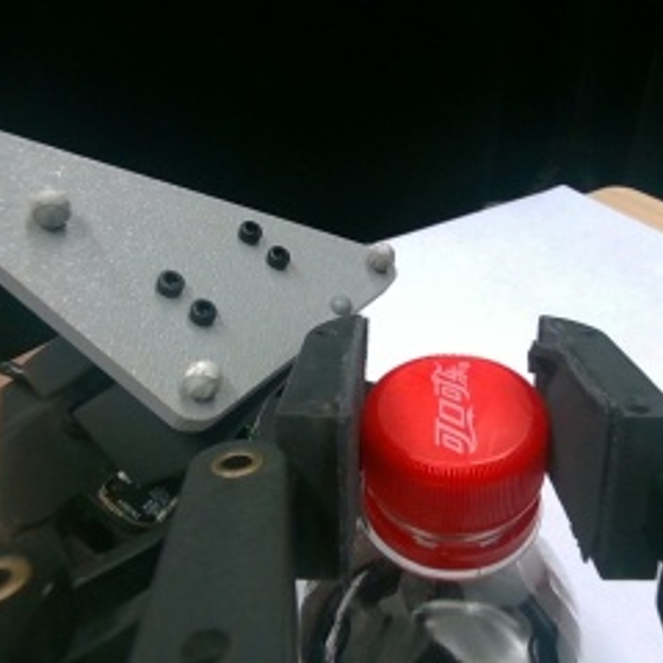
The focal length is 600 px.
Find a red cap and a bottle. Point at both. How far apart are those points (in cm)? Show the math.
Red cap: pixel (454, 412), depth: about 9.3 cm
Bottle: pixel (435, 468), depth: about 8.4 cm
Offset across the image: about 0.7 cm
Depth offset = 9.3 - 8.4 = 0.9 cm
Distance = sqrt(offset across the image^2 + depth offset^2) = sqrt(0.7^2 + 0.9^2) = 1.1 cm
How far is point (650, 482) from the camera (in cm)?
7.7
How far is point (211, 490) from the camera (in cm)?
6.4
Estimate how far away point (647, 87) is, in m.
1.378
